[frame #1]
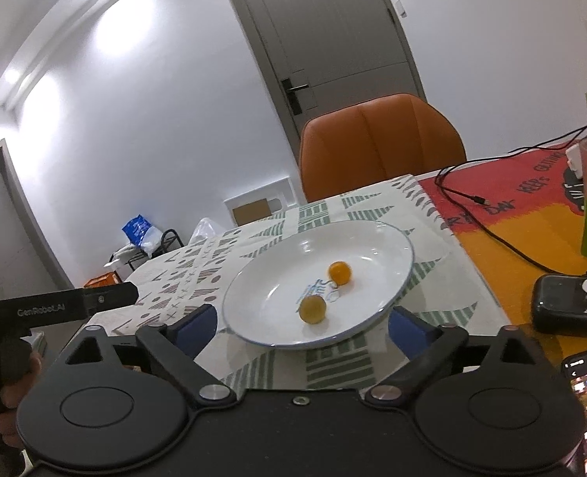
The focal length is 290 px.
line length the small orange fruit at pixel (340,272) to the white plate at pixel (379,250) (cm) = 5
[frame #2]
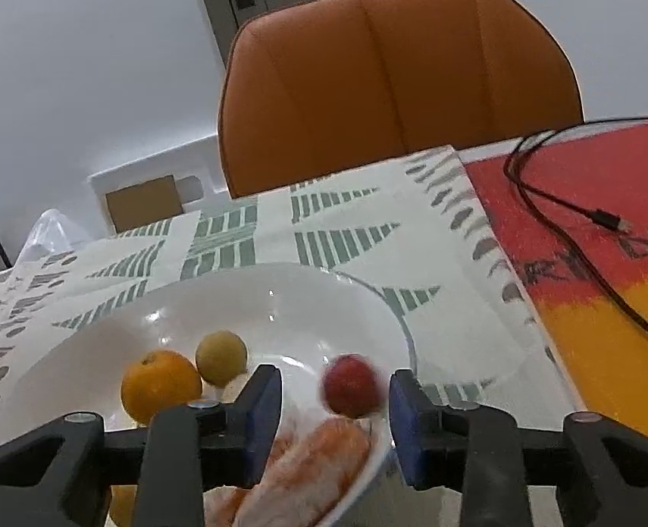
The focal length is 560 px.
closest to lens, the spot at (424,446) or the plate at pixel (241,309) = spot at (424,446)
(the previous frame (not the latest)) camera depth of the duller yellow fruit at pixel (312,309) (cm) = 27
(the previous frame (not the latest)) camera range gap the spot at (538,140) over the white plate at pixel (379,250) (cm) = 32
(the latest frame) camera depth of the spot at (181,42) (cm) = 156
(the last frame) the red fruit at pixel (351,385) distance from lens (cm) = 20
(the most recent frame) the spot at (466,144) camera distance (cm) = 74
